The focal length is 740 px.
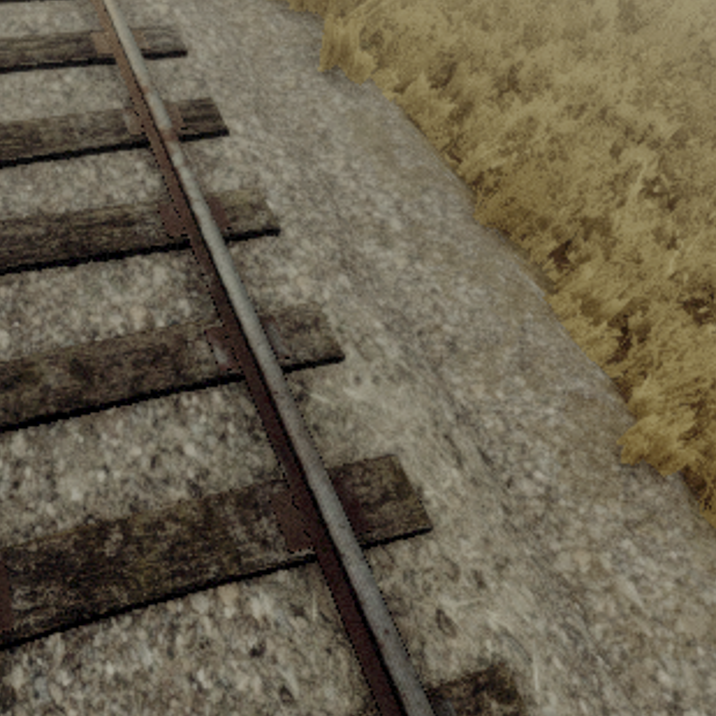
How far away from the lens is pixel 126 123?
4706 mm

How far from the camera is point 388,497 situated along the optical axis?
3468 mm

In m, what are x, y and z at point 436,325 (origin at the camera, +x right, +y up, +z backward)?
(0.42, 0.19, -4.50)

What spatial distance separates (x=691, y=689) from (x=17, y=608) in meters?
2.85

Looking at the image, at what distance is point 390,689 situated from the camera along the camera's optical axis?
2916 millimetres

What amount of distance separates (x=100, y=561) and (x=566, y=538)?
221 centimetres

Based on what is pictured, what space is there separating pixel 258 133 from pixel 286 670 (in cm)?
353

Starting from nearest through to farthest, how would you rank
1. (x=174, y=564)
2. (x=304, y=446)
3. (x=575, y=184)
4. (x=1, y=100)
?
(x=174, y=564) → (x=304, y=446) → (x=1, y=100) → (x=575, y=184)

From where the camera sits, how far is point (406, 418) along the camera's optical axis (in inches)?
151

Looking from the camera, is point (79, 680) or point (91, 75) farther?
point (91, 75)

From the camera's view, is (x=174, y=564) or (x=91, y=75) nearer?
(x=174, y=564)

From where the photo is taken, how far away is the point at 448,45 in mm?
6653

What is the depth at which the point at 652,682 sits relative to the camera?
3.48 meters

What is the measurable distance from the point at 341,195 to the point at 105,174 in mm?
1576

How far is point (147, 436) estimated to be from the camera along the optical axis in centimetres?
341

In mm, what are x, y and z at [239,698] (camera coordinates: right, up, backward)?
(-469, -1308, -2825)

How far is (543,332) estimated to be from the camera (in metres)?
4.68

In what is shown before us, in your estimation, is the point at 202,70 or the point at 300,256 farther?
the point at 202,70

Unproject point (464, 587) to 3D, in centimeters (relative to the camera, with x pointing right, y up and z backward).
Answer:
(42, -99, -335)

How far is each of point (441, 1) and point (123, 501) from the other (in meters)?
6.53

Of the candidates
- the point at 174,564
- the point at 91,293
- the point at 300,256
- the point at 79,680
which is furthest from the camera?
the point at 300,256

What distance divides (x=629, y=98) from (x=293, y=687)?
568 cm

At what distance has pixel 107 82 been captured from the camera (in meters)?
5.05
